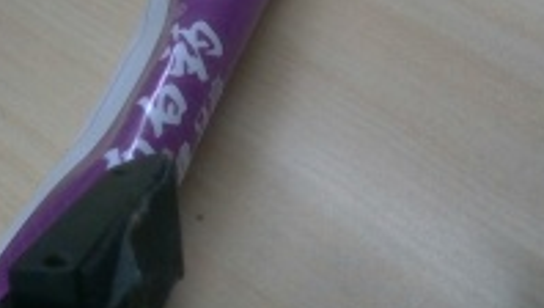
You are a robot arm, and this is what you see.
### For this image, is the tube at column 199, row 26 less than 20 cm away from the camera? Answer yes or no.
yes

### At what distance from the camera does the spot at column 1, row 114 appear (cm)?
16.0 cm

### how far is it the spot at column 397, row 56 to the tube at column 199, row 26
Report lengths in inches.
2.1 in

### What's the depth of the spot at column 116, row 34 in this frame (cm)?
16.5 cm

